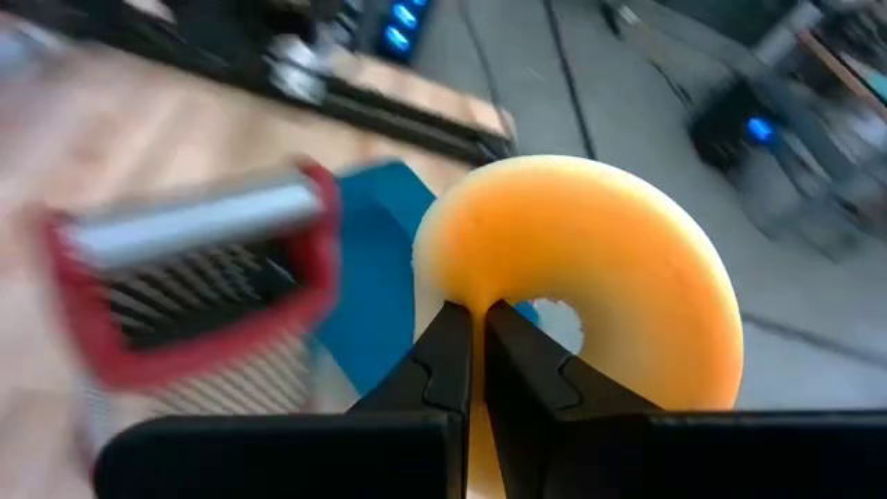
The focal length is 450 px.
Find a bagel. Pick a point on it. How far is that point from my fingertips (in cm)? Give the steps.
Where the fingertips would meet: pixel (486, 322), depth: about 10.9 cm
Bagel: pixel (552, 228), depth: about 10.2 cm
Forward = object depth - fingertip depth = 10.2 - 10.9 = -0.7 cm
Right of the fingertips: about 1.4 cm
Down from the fingertips: about -2.3 cm
Distance = sqrt(forward^2 + right^2 + down^2) = sqrt((-0.7)^2 + 1.4^2 + (-2.3)^2) = 2.8 cm
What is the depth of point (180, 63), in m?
0.567
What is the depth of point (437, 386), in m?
0.065
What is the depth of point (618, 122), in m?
3.034
